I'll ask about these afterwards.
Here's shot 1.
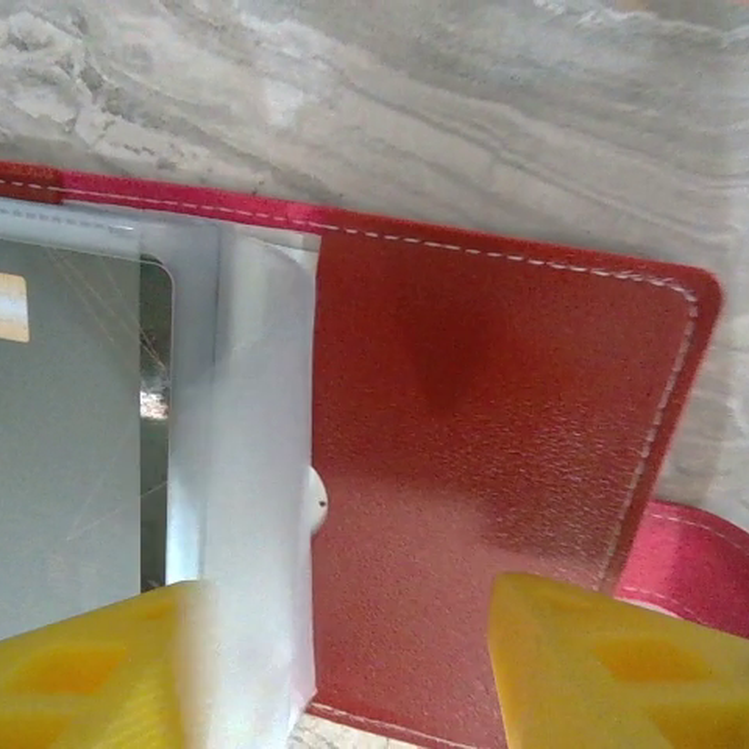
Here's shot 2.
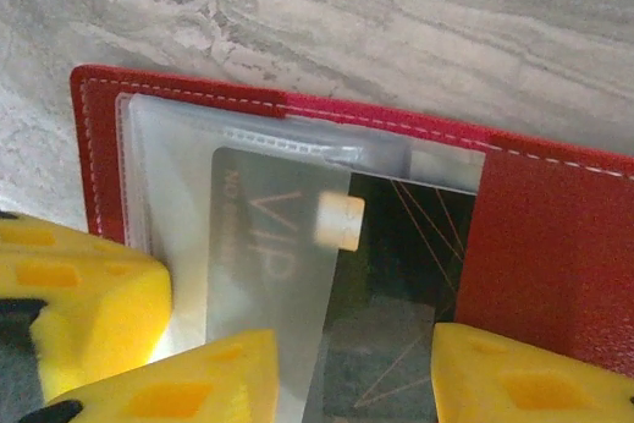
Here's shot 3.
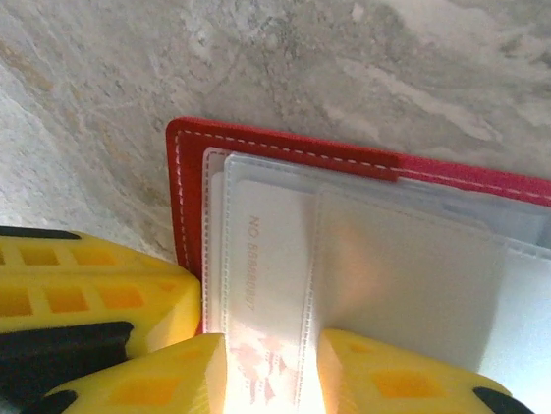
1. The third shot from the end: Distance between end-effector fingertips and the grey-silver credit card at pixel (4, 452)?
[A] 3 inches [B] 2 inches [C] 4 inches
[A]
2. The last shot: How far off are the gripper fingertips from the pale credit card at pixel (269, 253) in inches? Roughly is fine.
1 inch
